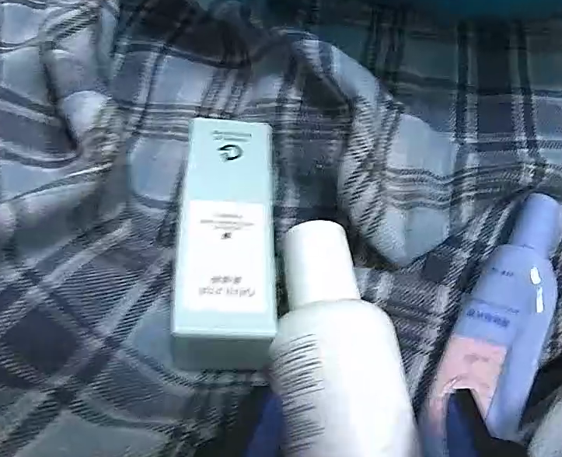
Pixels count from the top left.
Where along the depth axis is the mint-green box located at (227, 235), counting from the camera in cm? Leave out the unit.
13.7

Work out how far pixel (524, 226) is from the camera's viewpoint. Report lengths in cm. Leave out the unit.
14.6

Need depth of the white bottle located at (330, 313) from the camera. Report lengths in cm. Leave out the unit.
12.5

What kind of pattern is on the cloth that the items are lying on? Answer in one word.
Plaid

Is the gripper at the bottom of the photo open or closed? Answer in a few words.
It is open.

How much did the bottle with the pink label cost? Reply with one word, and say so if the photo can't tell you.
Unknown

